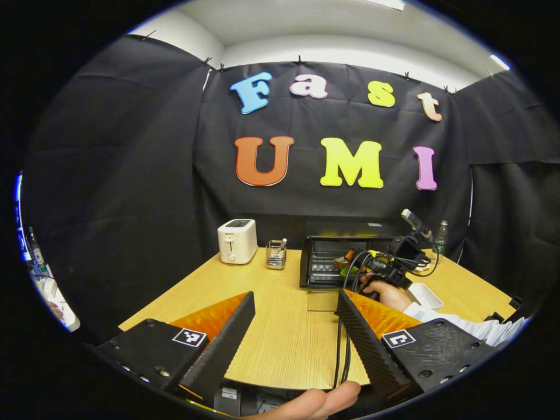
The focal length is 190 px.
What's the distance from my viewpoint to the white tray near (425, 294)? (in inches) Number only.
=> 12.7
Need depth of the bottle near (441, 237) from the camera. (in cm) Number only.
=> 52.8
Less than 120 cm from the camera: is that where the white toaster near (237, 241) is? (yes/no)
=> yes
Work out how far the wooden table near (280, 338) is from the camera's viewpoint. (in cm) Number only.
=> 30.2
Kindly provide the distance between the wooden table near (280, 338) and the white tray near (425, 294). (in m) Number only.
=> 0.381
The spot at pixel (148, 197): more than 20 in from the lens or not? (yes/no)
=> yes
